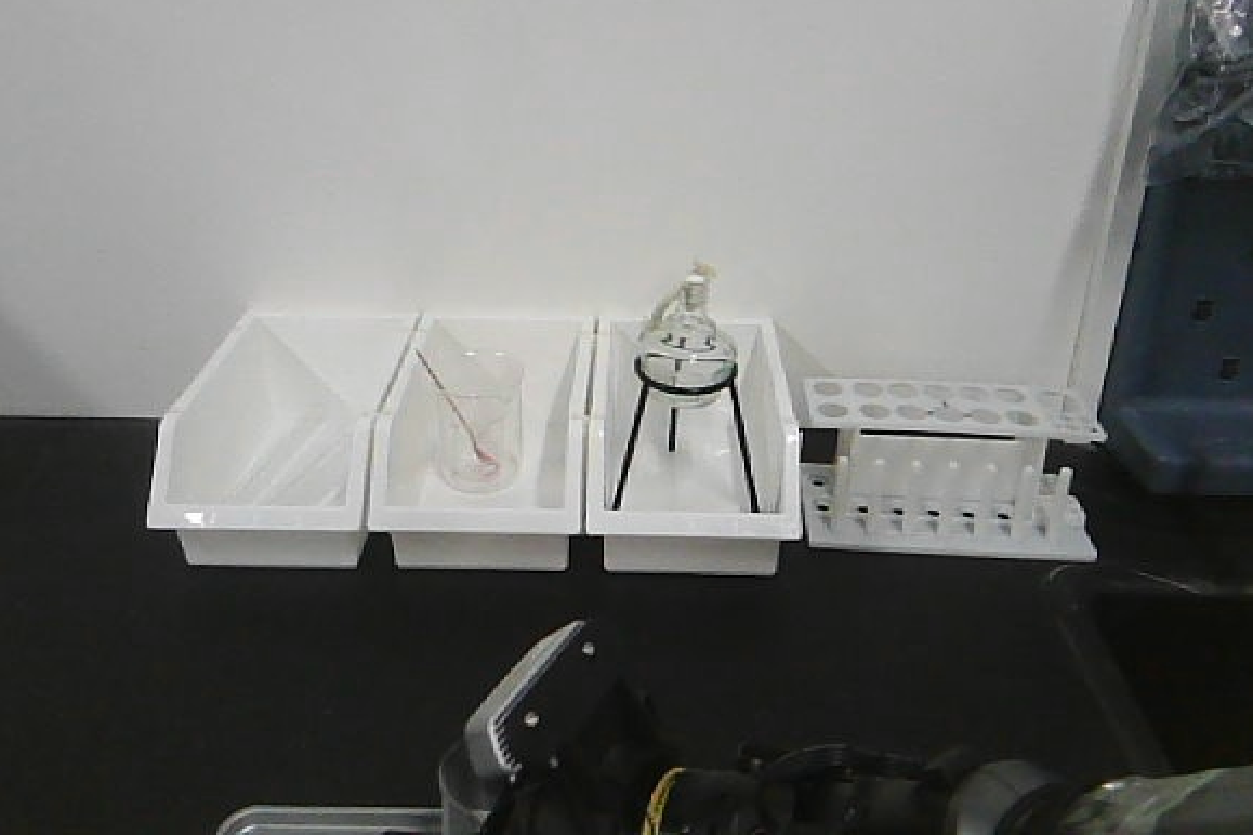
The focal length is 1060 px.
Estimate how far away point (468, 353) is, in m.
0.954
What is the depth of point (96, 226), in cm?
93.8
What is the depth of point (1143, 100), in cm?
84.1
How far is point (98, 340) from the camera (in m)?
0.984
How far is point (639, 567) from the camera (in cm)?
79.7
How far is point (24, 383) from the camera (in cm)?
99.7
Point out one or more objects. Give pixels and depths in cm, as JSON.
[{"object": "clear plastic bag", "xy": [1236, 107], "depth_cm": 76.2}, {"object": "black wire tripod stand", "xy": [730, 386], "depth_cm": 95.9}, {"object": "white test tube rack", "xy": [933, 466], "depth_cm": 86.4}, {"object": "small glass beaker in bin", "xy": [483, 392], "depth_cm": 96.3}, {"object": "red stirring rod", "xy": [487, 457], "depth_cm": 92.1}, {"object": "blue perforated crate", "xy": [1204, 394], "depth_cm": 93.0}]
